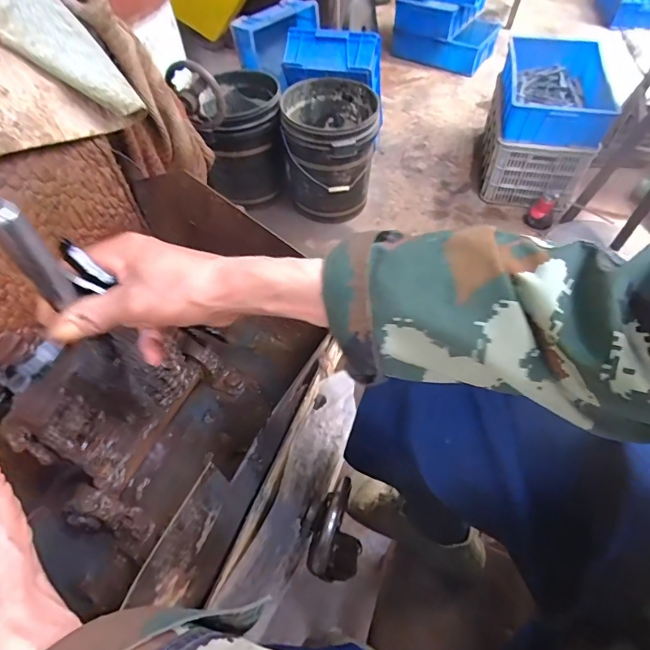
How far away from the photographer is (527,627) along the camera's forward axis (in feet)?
1.047

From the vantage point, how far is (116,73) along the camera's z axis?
474mm

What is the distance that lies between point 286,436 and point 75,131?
1.294 ft

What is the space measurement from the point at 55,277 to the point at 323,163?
1.465 metres

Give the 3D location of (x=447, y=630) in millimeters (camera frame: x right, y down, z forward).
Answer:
(186, 467, 669)

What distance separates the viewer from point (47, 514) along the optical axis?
1.653 ft

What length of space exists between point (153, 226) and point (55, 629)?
1.576 feet

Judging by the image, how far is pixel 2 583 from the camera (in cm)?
19.3

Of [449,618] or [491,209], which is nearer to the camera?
[449,618]

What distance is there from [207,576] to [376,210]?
172.5 centimetres

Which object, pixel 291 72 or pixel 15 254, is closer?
pixel 15 254

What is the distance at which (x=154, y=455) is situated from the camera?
0.550m

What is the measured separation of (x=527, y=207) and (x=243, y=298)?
190.5cm

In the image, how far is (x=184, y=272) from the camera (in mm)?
305

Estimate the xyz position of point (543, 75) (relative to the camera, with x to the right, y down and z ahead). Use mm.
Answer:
(923, -1054, 1848)

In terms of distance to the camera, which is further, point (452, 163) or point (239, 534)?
point (452, 163)

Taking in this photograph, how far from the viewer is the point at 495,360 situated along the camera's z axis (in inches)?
10.66

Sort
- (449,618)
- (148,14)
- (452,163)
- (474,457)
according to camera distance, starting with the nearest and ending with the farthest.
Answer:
(474,457) → (449,618) → (148,14) → (452,163)

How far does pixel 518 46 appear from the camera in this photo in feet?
6.036

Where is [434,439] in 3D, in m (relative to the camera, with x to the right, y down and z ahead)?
(0.093, 0.097, 0.374)

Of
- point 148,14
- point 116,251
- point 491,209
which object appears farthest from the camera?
point 491,209

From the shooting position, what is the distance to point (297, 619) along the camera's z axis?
3.249 ft

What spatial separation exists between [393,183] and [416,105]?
764mm
